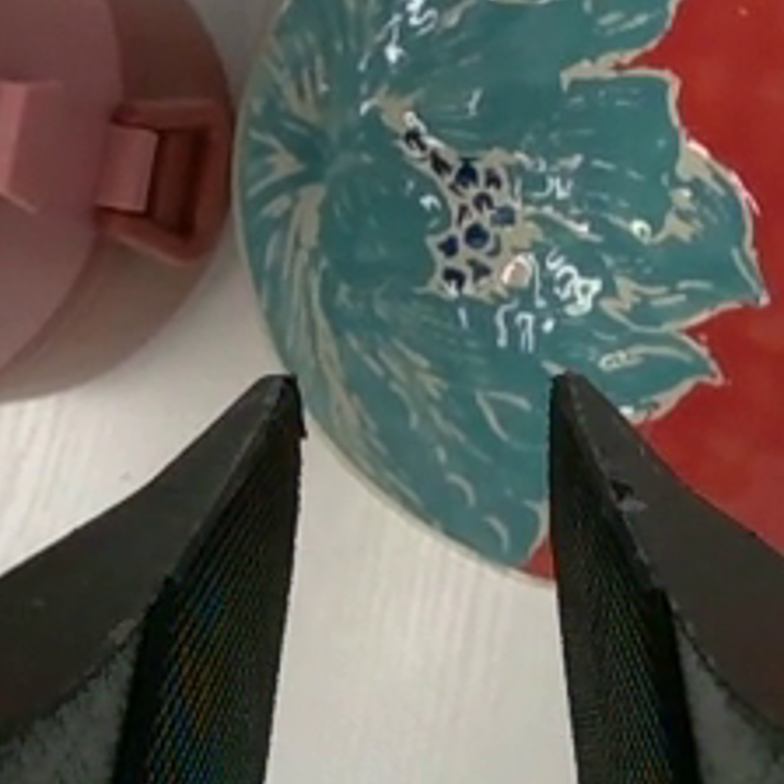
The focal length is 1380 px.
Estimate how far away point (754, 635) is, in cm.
8.1
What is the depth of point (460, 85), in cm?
38.3
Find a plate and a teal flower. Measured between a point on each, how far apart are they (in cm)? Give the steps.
Plate: pixel (652, 99), depth ≈ 37.4 cm
Teal flower: pixel (484, 211), depth ≈ 38.0 cm
Offset in the image plane ≈ 5.5 cm
Depth offset = 38.0 − 37.4 = 0.6 cm
Distance = √(offset in the image plane² + depth offset²) = √(5.5² + 0.6²) = 5.5 cm
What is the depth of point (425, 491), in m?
0.364
